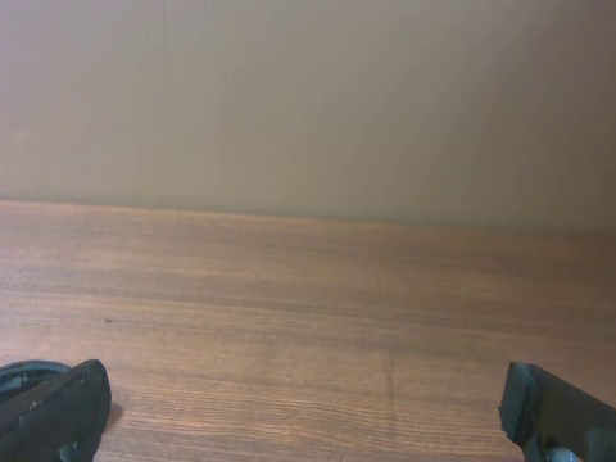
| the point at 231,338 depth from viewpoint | 383 mm |
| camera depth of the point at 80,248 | 522 mm |
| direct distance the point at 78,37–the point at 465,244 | 594 mm |
